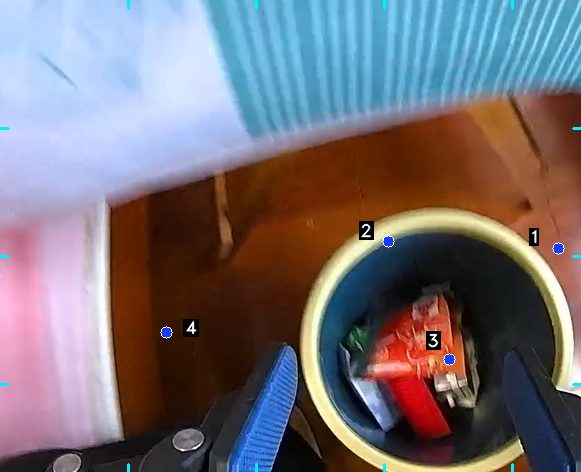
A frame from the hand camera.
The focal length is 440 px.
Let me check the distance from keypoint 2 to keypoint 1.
I'd say 37.6 cm.

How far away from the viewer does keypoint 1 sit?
Estimated at 59.1 cm.

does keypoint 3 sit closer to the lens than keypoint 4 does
yes

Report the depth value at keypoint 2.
40.2 cm from the camera.

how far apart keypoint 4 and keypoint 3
Around 43.5 cm.

